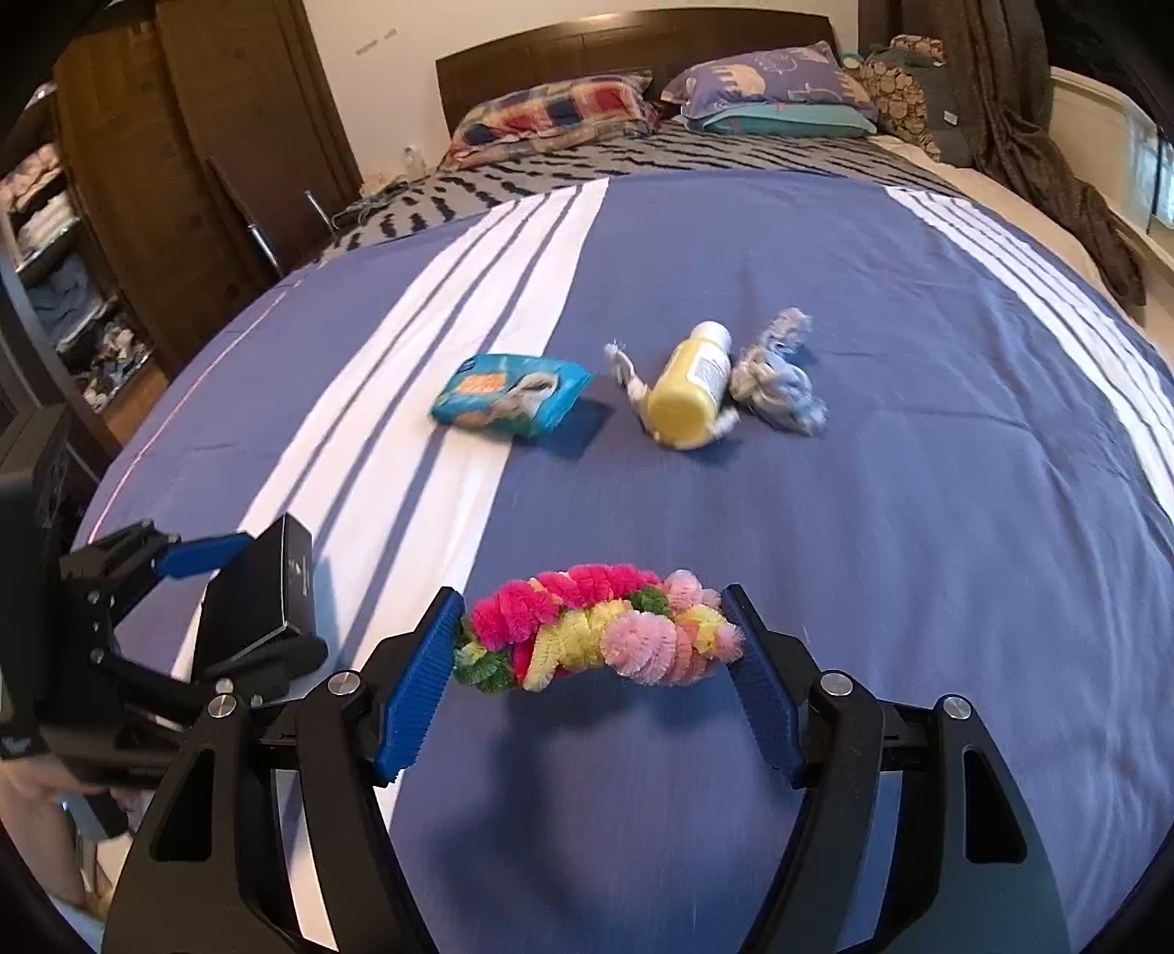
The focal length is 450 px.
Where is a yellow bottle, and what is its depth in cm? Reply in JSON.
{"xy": [682, 405], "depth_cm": 19.1}
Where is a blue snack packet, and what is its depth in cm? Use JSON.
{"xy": [523, 395], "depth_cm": 21.7}
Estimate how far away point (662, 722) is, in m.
0.127
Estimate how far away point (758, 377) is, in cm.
19.2
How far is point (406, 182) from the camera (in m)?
1.493
